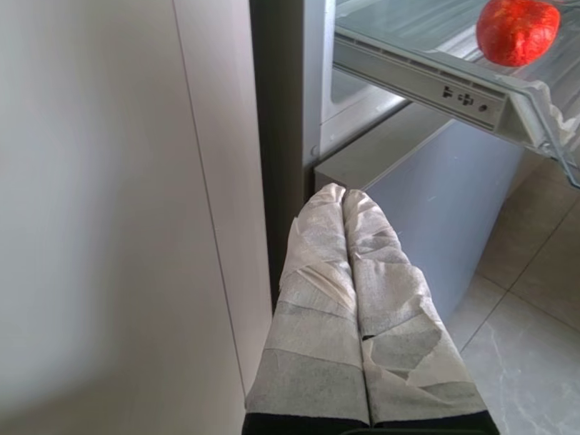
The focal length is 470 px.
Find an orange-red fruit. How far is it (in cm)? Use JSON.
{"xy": [518, 23], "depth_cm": 46.0}
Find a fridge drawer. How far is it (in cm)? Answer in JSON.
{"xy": [423, 13], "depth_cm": 56.8}
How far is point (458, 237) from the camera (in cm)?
85.3
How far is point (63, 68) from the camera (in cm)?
26.1
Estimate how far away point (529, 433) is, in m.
1.059
